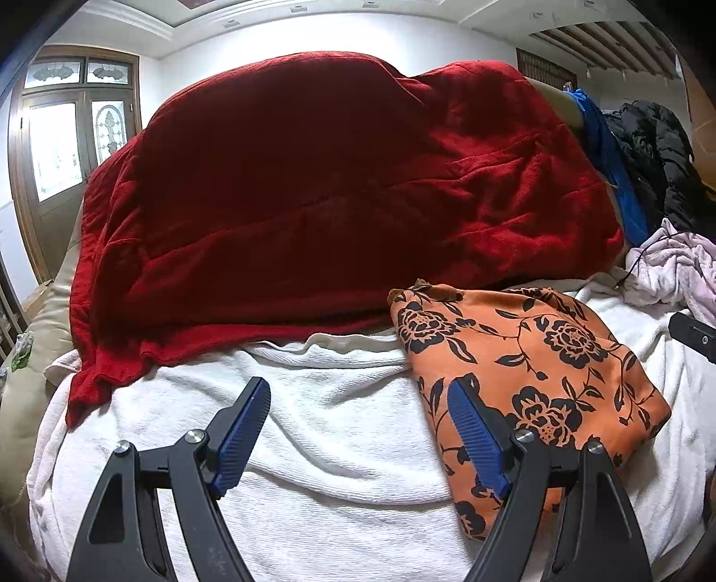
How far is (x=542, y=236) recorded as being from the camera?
1.382 feet

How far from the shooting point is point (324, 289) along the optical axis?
1.348ft

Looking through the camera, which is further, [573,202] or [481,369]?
[573,202]

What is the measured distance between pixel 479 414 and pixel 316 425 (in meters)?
0.227

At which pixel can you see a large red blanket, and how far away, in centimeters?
(336, 197), 42.0 centimeters

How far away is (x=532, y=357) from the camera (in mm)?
244

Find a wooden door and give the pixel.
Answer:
(67,148)

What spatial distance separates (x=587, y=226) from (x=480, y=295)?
1.076ft

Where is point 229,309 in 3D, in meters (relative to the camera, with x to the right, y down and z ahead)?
(-0.197, 0.002, 0.391)

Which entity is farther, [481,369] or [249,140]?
[249,140]

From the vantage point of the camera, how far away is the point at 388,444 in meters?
0.249

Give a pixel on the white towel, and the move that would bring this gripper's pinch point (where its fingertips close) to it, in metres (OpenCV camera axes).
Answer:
(322, 425), offset (-0.038, 0.092, 0.147)

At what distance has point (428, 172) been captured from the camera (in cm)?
46.0

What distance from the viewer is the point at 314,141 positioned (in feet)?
1.333

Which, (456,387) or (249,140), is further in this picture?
(249,140)

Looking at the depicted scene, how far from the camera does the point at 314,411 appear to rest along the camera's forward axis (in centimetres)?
29.3

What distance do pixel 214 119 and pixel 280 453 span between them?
53.5 centimetres

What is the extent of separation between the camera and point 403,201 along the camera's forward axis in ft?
1.434

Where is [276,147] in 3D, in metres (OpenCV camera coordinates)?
(-0.137, -0.270, 0.393)

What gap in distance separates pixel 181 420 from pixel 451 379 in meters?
0.329
